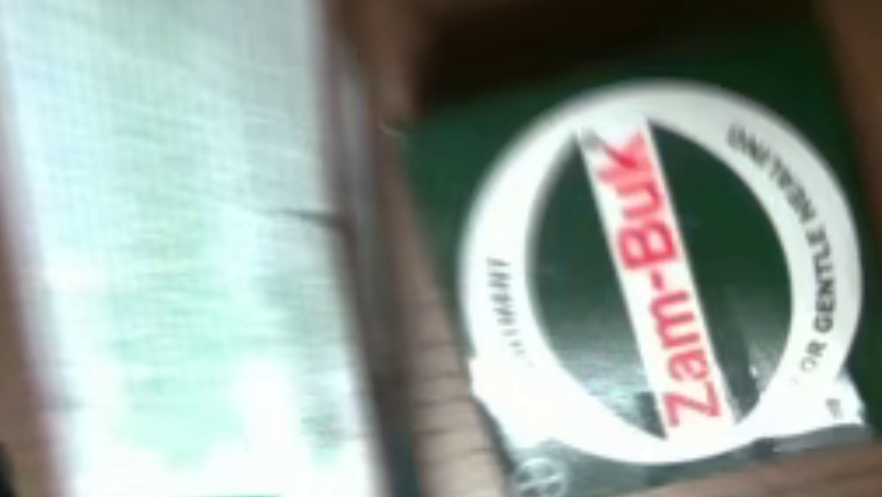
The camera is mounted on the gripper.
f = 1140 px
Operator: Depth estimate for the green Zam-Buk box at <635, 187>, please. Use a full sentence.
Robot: From where the picture was taken, the green Zam-Buk box at <635, 187> is about 6.3 inches away.
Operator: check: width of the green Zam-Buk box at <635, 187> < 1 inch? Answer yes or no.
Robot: No
